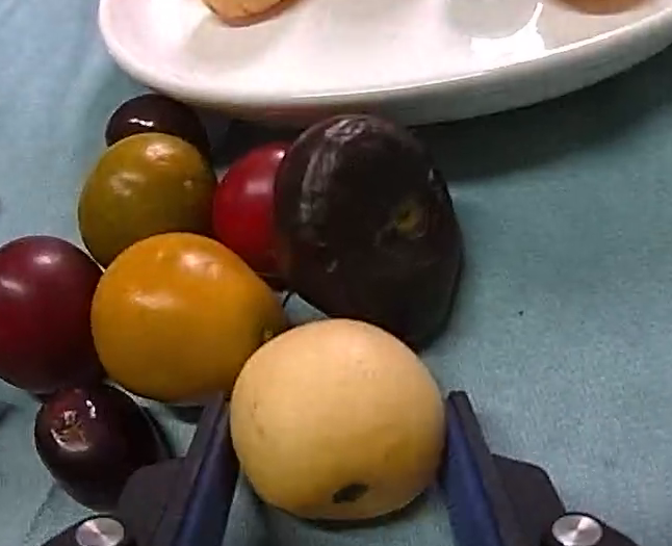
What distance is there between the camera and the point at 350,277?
125 mm

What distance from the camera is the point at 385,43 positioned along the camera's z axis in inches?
7.84

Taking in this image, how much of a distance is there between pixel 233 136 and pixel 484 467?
0.457 ft

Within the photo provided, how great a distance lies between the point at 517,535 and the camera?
7.8cm

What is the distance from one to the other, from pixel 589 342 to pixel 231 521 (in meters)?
0.084

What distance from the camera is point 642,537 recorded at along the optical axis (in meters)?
0.102

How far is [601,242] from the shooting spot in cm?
14.1

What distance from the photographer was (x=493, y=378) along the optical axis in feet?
0.430

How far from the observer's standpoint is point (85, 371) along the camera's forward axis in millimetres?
147

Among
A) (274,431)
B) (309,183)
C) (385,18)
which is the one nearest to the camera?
(274,431)

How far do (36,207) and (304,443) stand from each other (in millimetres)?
159

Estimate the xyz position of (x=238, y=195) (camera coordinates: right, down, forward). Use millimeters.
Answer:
(-22, -18, 146)

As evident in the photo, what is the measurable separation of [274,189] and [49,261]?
2.39 inches

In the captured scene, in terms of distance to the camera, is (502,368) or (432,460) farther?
(502,368)

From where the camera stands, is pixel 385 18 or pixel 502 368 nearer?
pixel 502 368

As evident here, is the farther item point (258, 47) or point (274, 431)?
point (258, 47)

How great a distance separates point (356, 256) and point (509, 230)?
1.83 inches

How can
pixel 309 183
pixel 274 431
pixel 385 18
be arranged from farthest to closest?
pixel 385 18
pixel 309 183
pixel 274 431

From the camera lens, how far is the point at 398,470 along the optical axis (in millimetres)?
103

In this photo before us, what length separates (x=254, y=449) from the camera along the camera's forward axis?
104mm

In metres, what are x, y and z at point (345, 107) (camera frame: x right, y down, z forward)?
(0.002, -0.039, 0.146)

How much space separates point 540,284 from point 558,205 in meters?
0.024

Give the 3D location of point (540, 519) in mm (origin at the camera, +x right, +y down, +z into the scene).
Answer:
(29, 35, 82)
